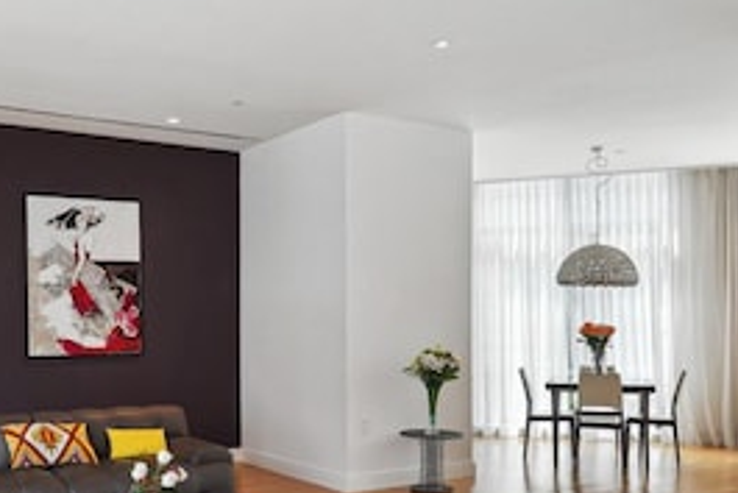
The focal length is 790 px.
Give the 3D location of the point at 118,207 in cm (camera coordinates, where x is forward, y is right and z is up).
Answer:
(674, -222, 34)

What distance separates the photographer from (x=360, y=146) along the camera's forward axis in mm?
6517

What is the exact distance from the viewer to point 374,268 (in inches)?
256

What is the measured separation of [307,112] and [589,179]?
4512 millimetres

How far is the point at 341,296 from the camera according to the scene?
6.36m

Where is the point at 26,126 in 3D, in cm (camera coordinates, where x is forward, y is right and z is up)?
(631, -285, 99)

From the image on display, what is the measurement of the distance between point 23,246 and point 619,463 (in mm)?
5815

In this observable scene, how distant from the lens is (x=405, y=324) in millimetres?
6676

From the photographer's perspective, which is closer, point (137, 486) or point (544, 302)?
point (137, 486)

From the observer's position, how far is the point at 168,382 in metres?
6.93

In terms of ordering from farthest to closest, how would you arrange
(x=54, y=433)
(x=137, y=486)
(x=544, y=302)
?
(x=544, y=302) > (x=54, y=433) > (x=137, y=486)

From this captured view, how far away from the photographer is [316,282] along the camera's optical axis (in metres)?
6.62

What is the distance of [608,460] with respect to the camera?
808 centimetres

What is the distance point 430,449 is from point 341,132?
2.64 m

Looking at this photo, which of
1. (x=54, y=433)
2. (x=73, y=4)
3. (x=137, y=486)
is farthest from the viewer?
(x=54, y=433)

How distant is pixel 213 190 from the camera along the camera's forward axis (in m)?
7.43

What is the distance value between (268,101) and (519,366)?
5.15 m

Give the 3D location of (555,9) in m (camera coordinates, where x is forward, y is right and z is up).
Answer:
(4.51, 0.94, 1.22)

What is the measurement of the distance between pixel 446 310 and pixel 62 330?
329 cm

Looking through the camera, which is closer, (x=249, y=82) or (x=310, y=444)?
(x=249, y=82)

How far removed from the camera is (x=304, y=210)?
22.4 ft

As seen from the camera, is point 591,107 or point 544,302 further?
point 544,302

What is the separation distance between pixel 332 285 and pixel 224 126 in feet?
5.42
